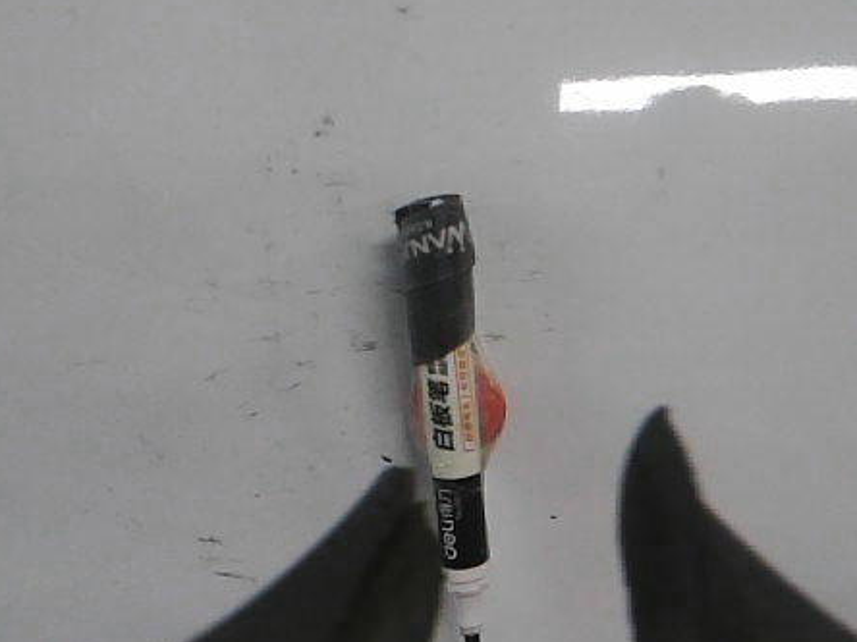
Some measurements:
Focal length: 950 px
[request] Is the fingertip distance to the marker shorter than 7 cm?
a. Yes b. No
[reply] b. No
